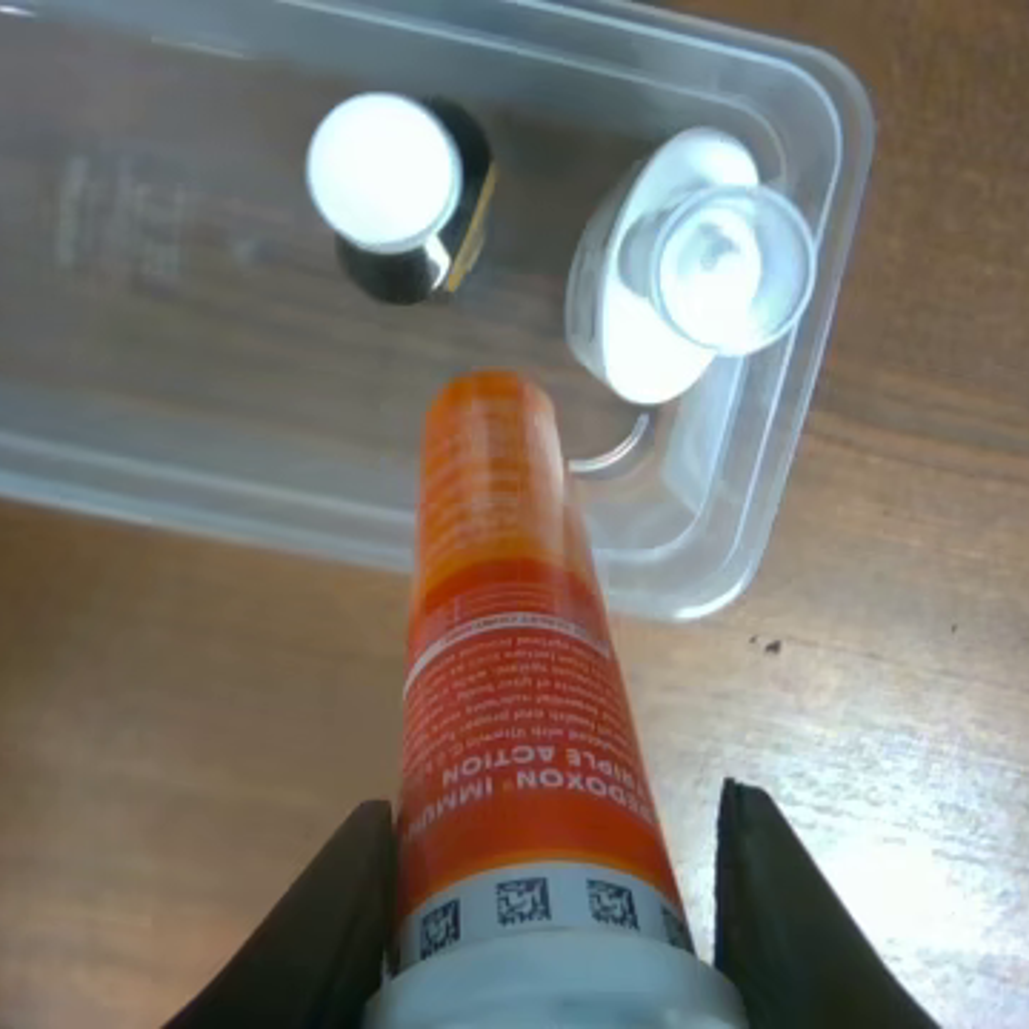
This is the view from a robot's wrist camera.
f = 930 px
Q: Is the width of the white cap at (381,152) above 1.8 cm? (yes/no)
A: yes
